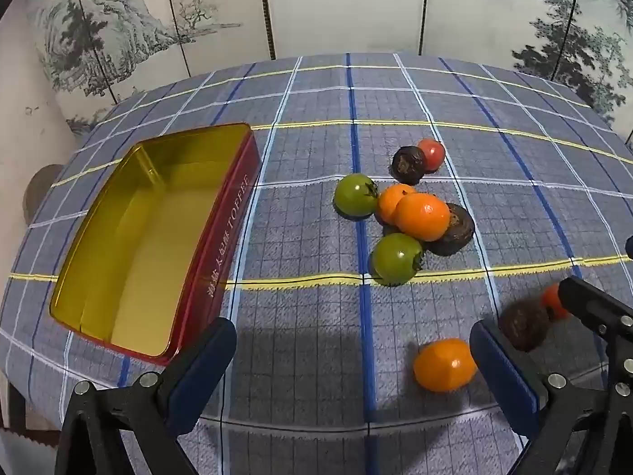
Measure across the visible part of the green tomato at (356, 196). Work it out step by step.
Real span ≈ 3.7 cm
Edge pixels: (334, 192), (378, 201)
Span in the image = √((378 - 334)² + (201 - 192)²) = 45 px
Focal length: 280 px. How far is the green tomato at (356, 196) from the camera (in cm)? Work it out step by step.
Depth = focal length · real span / span in the image = 280 · 3.7 / 45 = 23.0 cm
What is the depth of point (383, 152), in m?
0.295
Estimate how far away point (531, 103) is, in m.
0.407
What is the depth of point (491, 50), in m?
0.682
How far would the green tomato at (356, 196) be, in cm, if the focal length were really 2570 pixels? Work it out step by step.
Depth = focal length · real span / span in the image = 2570 · 3.7 / 45 = 211.3 cm
